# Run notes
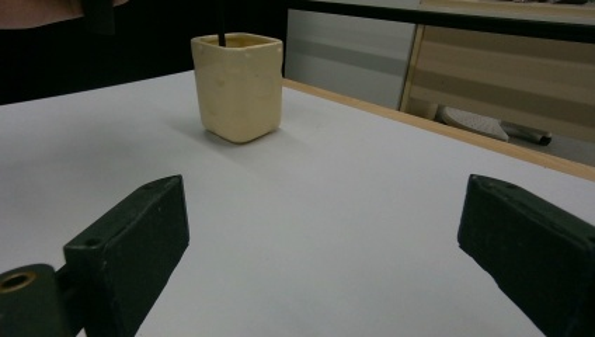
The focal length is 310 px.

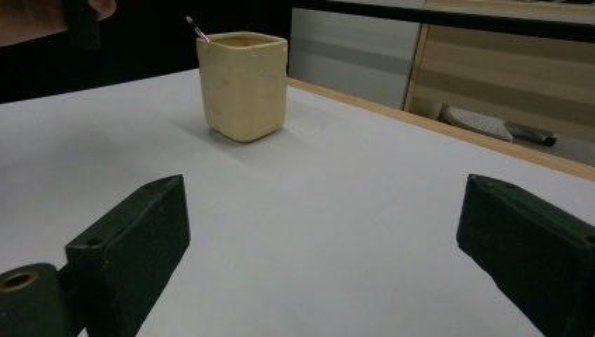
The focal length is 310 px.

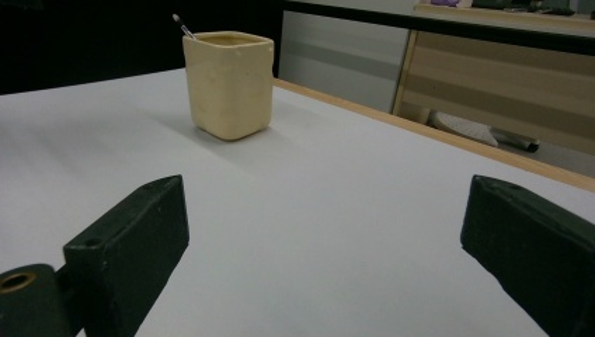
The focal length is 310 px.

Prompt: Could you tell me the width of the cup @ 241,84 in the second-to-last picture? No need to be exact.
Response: 9cm

